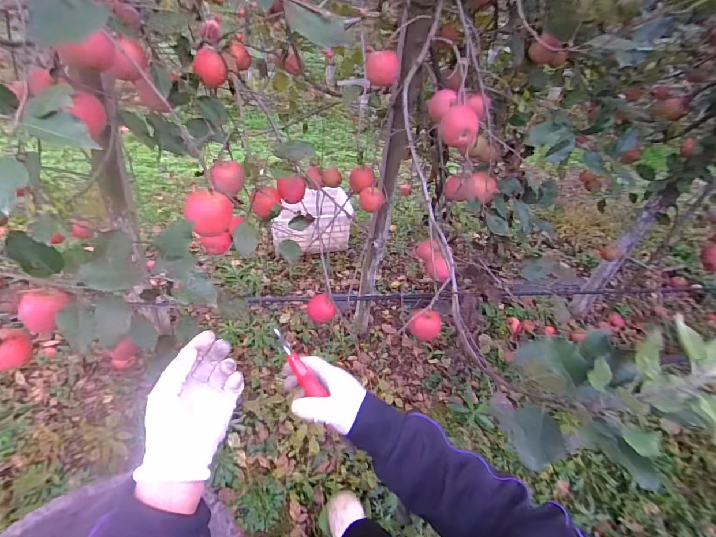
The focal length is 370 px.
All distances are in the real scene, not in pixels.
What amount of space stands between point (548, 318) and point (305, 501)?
159.2cm

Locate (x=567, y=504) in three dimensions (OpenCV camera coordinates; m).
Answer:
(0.791, 0.889, 1.379)

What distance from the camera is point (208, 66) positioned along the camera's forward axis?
82.9 cm

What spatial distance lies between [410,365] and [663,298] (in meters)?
1.732

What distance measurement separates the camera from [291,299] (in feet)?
6.608

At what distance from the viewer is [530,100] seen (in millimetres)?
787

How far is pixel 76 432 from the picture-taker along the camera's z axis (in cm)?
129.3

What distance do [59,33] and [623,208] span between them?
2876 mm

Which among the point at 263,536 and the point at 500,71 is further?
the point at 263,536

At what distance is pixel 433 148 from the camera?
1.115m

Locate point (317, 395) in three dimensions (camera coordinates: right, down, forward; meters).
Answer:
(-0.047, 0.149, 0.430)

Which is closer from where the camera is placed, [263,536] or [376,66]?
[376,66]

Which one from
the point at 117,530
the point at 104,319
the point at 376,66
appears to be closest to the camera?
the point at 117,530

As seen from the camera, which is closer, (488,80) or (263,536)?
(488,80)

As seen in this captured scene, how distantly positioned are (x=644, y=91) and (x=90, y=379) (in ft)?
9.490

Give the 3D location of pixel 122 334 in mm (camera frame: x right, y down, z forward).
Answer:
(-348, 97, 542)

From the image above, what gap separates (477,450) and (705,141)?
4.288 ft

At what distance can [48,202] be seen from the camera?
496mm

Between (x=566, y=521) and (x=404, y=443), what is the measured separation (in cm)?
17.1

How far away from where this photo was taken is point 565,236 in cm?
254.4

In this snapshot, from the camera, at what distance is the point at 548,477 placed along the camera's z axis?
1411 millimetres

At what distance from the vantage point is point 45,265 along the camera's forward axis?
54.6 cm

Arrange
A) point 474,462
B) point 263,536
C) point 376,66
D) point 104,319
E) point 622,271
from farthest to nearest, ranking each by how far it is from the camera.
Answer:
point 622,271 > point 263,536 > point 376,66 > point 104,319 > point 474,462
